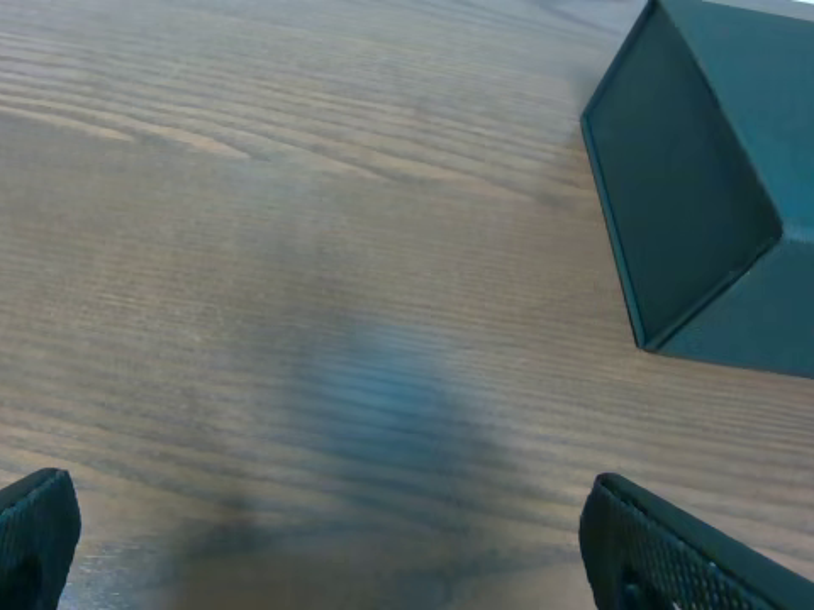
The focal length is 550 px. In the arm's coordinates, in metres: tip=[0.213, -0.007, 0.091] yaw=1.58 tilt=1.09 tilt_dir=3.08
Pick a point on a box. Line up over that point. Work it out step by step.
Box: at (723, 117)
Going straight down, the gripper lands at: (277, 597)
Gap right in the image ≈ 0.168 m
Gap up in the image ≈ 0.167 m
Image right, in the arm's axes = (cos(yaw), sin(yaw)) = (cos(1.58), sin(1.58)) = (-0.009, 1.000)
Image up, in the arm's axes = (-sin(yaw), cos(yaw)) = (-1.000, -0.009)
Move = gap right * image right + gap up * image up = 0.168 * (-0.009, 1.000) + 0.167 * (-1.000, -0.009) = (-0.169, 0.166) m
Target = tip + move = (0.213, -0.007) + (-0.169, 0.166) = (0.044, 0.159) m
Length of the move = sqrt((-0.169)^2 + 0.166^2) = 0.237 m
Lined up to begin with (within 0.02 m)? 0.237 >= 0.02, so no
